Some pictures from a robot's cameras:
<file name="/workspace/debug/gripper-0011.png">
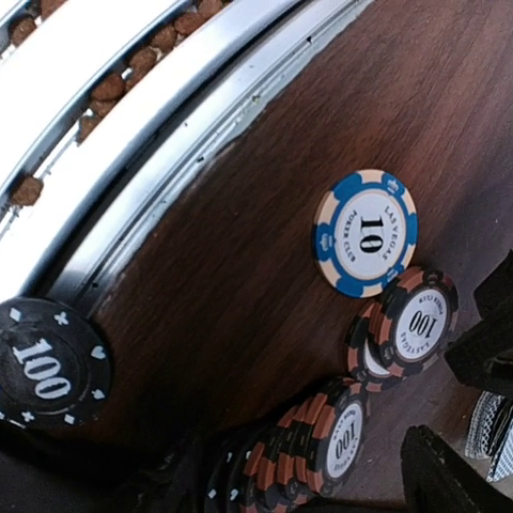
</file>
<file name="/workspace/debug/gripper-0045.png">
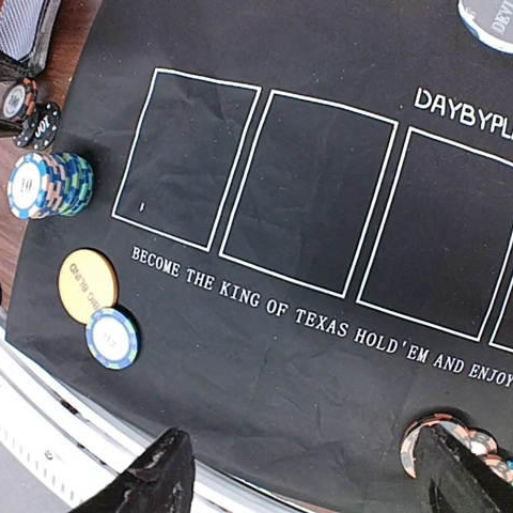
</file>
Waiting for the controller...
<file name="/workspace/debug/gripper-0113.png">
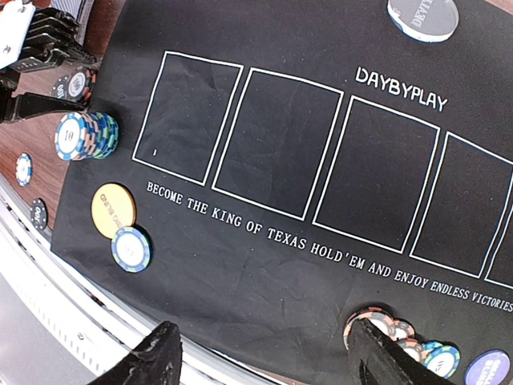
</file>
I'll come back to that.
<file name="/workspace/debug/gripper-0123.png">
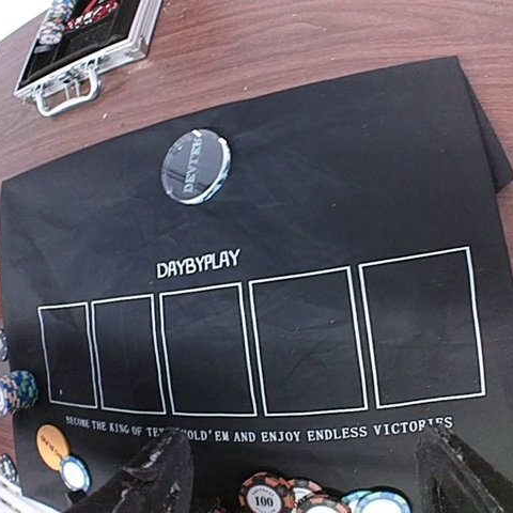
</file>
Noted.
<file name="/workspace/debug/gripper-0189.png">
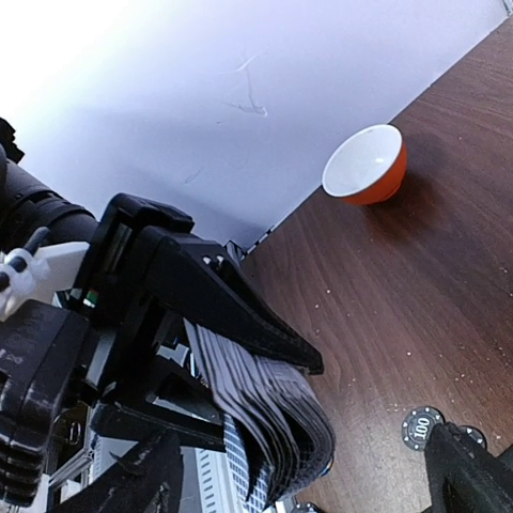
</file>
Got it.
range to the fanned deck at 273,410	0.105 m
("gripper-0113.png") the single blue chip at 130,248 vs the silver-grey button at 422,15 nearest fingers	The single blue chip
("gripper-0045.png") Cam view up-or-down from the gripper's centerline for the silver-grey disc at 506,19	Up
